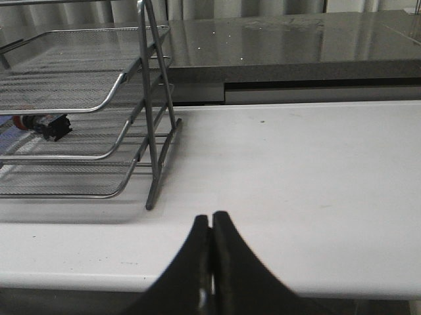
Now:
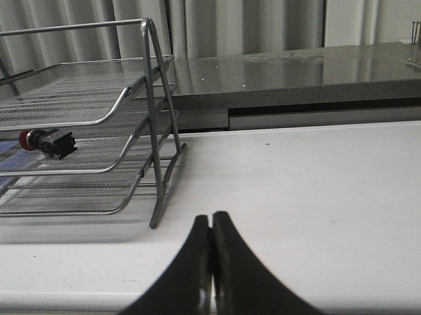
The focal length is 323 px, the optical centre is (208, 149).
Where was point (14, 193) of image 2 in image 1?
[10, 168]
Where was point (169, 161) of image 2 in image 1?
[164, 139]
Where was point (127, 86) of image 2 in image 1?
[123, 71]
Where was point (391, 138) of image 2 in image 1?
[384, 118]
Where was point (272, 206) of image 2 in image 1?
[264, 190]
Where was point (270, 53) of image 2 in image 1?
[270, 17]
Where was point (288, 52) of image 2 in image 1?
[288, 18]
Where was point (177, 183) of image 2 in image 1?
[172, 162]
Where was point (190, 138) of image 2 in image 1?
[185, 112]
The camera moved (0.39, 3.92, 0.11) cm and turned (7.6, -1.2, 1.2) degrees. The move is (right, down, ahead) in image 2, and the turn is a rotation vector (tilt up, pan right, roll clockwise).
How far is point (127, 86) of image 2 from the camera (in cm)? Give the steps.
In image 1: (123, 71)
Lens distortion: small
Corrected for the turn = (123, 71) rotated by (-7.6, 1.2, -1.2) degrees = (131, 117)
Shift in y = 117 - 86 = 31 px
Pixels from centre = 117 - 149 = -32 px
Depth = (focal length * move down - pixels from centre * move ahead) / shift = (323 * 3.92 - (-32) * 0.11) / 31 = (1266.16 - (-3.52)) / 31 = 1269.68 / 31 = 41.0 cm
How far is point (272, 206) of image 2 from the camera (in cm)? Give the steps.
In image 1: (264, 190)
Lens distortion: small
Corrected for the turn = (264, 190) rotated by (-7.6, 1.2, -1.2) degrees = (274, 233)
Shift in y = 233 - 206 = 27 px
Pixels from centre = 233 - 149 = 84 px
Depth = (focal length * move down - pixels from centre * move ahead) / shift = (323 * 3.92 - 84 * 0.11) / 27 = (1266.16 - 9.24) / 27 = 1256.92 / 27 = 46.6 cm
